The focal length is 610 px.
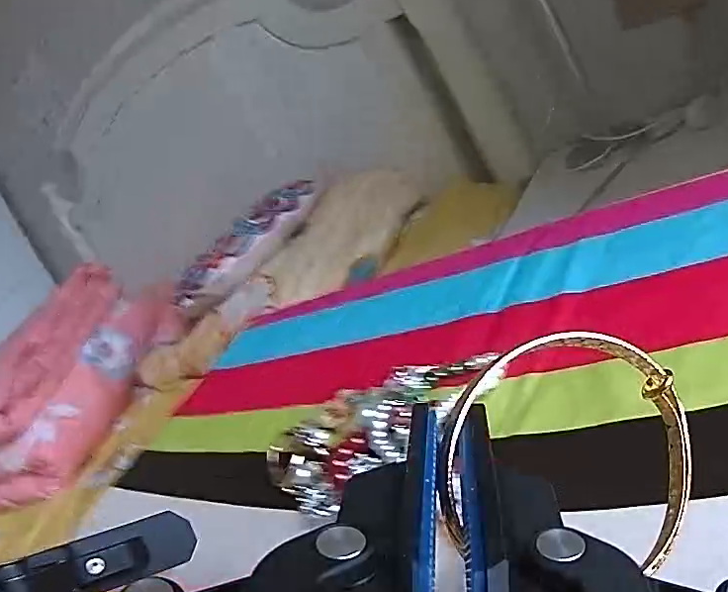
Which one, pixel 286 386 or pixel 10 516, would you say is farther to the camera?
pixel 10 516

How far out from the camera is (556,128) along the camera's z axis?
103.1 cm

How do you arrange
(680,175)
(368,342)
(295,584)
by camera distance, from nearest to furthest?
(295,584), (368,342), (680,175)

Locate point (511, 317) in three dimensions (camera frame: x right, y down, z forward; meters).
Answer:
(0.085, 0.013, 0.346)

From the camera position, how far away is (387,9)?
40.30 inches

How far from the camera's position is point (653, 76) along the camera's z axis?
898 mm

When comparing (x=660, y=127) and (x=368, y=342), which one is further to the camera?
(x=660, y=127)

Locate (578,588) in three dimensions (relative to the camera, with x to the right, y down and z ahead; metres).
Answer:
(0.026, 0.037, 0.067)

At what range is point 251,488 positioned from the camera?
0.343m

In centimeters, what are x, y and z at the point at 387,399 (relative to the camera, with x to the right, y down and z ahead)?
(1.2, 5.4, 31.5)

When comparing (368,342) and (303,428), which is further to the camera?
(368,342)

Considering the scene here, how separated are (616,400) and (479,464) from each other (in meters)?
0.162

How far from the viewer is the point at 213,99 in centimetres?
131.8

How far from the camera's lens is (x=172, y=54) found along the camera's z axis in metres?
1.299

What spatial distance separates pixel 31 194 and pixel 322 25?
144.4 centimetres

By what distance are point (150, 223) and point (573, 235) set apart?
4.864 ft

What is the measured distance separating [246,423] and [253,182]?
104.3 centimetres

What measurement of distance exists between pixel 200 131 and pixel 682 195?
4.071ft

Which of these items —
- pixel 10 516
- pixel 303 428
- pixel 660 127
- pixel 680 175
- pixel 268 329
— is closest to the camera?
pixel 303 428

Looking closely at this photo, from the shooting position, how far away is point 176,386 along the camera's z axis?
1.130 metres

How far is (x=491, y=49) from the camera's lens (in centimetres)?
100.9

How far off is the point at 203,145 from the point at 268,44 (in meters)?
0.335

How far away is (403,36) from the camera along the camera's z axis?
104.1 cm
